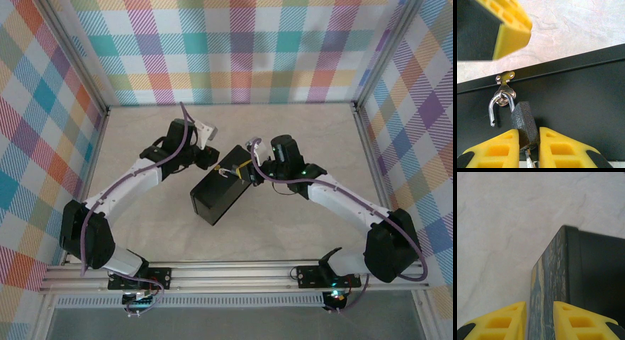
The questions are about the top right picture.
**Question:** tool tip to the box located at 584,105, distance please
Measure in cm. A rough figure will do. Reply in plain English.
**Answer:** It's 5 centimeters.

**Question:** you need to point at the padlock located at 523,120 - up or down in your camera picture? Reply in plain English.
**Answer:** Up, as the camera sees it.

